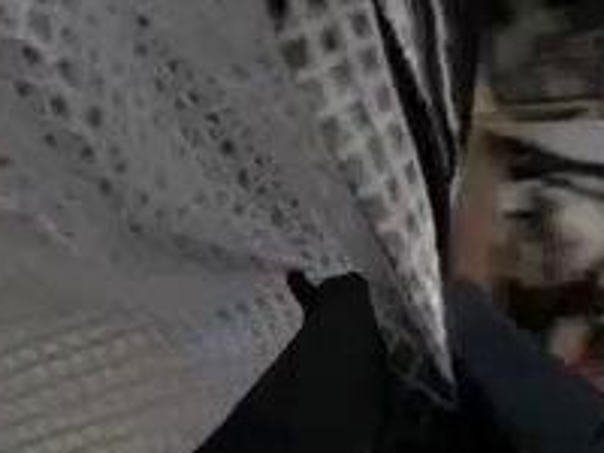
[INFO] pixel x=360, y=433 camera range (cm): 7.1
[INFO] viewer distance to pixel x=391, y=309 (cm): 9.1
[INFO] distance pixel x=599, y=406 to pixel x=294, y=375 (cm): 2.4
[INFO] pixel x=523, y=31 depth (from camera) (cm): 259.0
[INFO] Euclidean distance pixel x=523, y=31 to pixel x=360, y=433 (cm): 264.2
[INFO] estimated depth of pixel x=599, y=406 (cm): 7.4
[INFO] pixel x=294, y=375 depth value (cm): 8.0
